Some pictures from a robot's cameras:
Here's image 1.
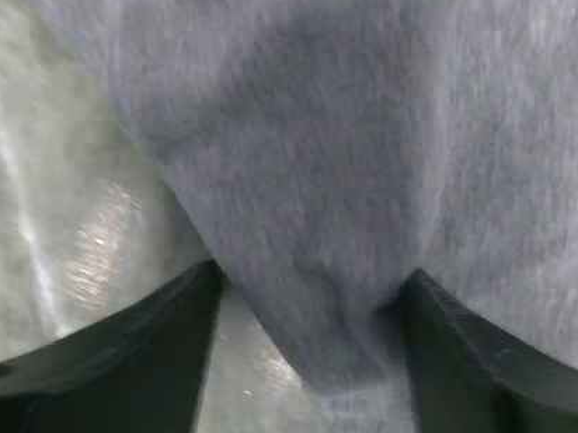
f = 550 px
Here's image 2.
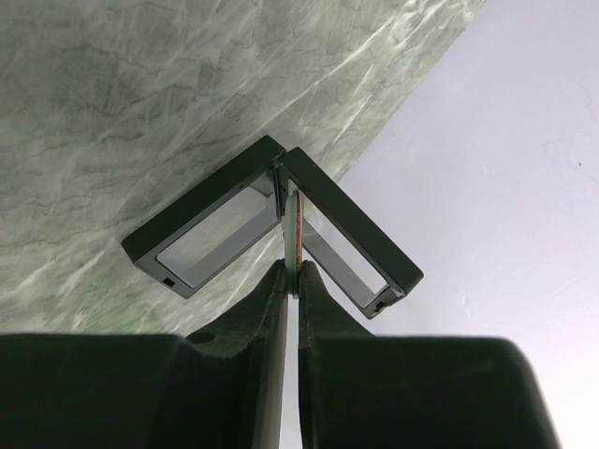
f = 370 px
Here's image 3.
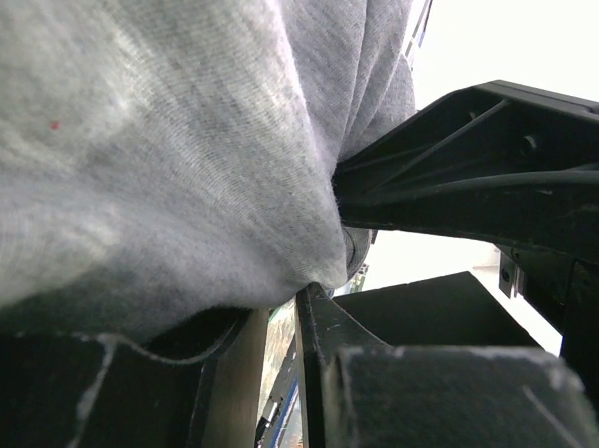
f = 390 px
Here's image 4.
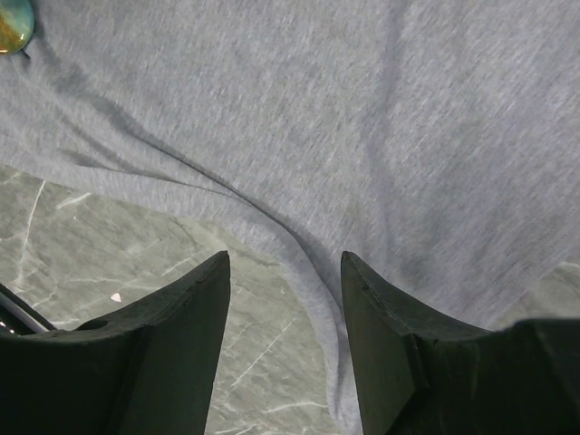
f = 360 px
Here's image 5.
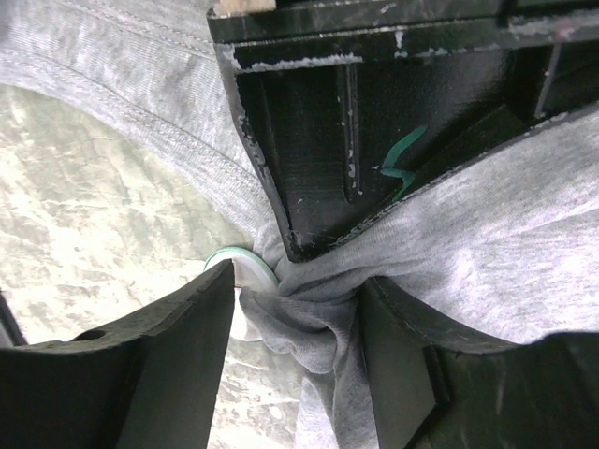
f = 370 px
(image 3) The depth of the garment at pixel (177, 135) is 7.4 centimetres.
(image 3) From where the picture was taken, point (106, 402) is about 3.4 centimetres away.
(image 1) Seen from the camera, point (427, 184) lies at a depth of 14.4 centimetres.
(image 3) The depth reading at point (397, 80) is 14.9 centimetres.
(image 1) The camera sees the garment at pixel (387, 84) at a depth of 13.5 centimetres.
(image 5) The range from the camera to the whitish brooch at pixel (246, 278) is 15.6 centimetres.
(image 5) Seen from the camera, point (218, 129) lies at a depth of 14.2 centimetres.
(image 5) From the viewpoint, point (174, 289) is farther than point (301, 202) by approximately 6.6 centimetres.
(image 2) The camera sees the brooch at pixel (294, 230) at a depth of 13.3 centimetres.
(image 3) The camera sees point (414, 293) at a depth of 16.7 centimetres.
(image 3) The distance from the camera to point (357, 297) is 17.0 centimetres.
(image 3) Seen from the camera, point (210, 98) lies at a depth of 7.3 centimetres.
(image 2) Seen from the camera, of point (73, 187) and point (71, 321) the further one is point (71, 321).
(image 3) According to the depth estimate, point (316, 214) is 9.8 centimetres from the camera.
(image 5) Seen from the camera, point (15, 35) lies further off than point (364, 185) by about 4.2 centimetres.
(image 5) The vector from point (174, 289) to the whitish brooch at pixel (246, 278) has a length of 4.1 centimetres.
